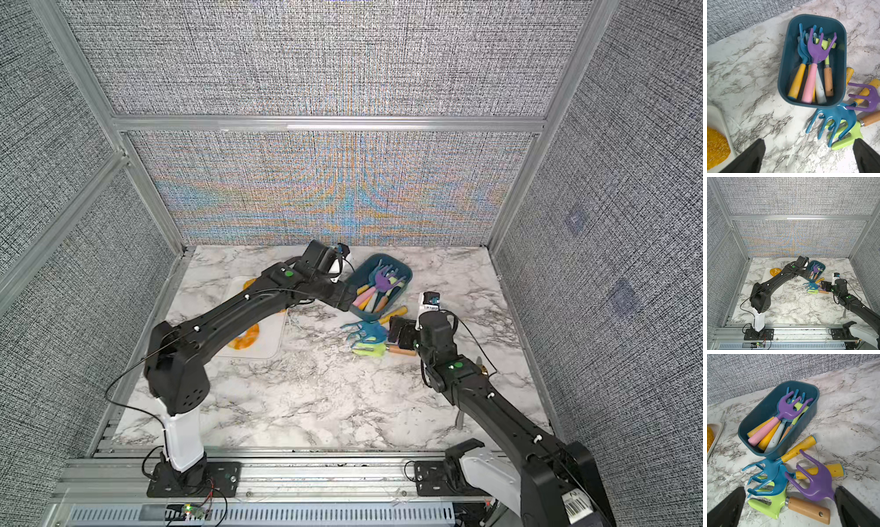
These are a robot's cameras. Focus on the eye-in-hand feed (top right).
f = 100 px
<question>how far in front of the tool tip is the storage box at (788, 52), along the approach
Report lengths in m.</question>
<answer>Around 0.210 meters to go.</answer>
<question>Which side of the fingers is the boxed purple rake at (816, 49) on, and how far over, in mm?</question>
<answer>Approximately 25 millimeters to the right.</answer>
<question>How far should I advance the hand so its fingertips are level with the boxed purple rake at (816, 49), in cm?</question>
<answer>21.0 centimeters in the pointing direction.</answer>
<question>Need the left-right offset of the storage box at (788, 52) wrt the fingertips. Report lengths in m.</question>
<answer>Close to 0.050 meters to the left.</answer>
